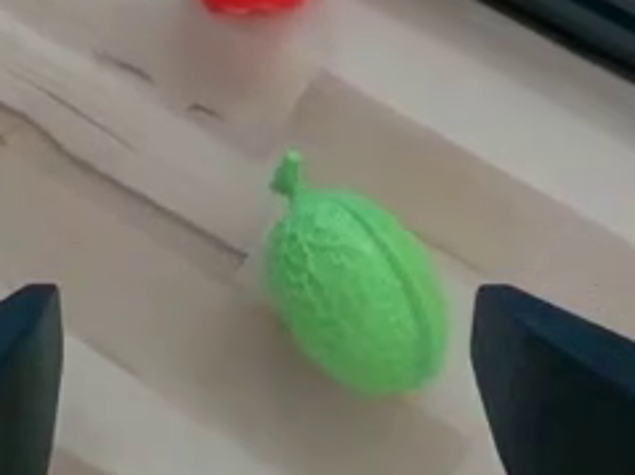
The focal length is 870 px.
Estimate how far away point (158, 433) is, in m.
0.299
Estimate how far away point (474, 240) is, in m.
0.305
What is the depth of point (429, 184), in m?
0.311
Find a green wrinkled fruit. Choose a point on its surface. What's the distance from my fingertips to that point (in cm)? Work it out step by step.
Where the fingertips would meet: at (294, 322), depth ≈ 10.9 cm
Green wrinkled fruit: at (352, 274), depth ≈ 26.3 cm
Forward = object depth - fingertip depth = 26.3 - 10.9 = 15.4 cm
Right of the fingertips ≈ 3.2 cm
Down from the fingertips ≈ 1.2 cm
Straight-line distance = √(forward² + right² + down²) = √(15.4² + 3.2² + 1.2²) = 15.8 cm
